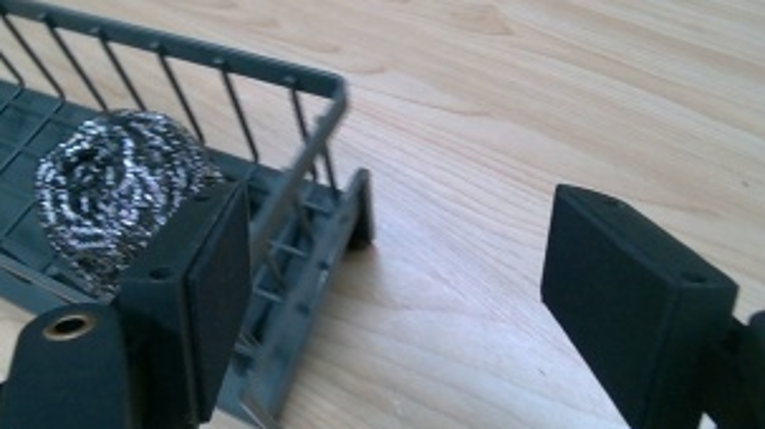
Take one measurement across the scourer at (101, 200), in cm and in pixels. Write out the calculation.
Physical span ≈ 5.2 cm
Edges: (53, 251), (175, 123)
Apparent span = sqrt((175 - 53)^2 + (251 - 123)^2) = 177 px
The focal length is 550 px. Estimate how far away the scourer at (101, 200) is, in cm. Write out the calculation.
Depth = focal length * physical span / apparent span = 550 * 5.2 / 177 = 16.2 cm
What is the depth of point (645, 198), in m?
0.248
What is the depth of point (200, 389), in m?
0.075
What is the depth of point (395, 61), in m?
0.309
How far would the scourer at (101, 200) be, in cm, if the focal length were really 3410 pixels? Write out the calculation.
Depth = focal length * physical span / apparent span = 3410 * 5.2 / 177 = 100.2 cm
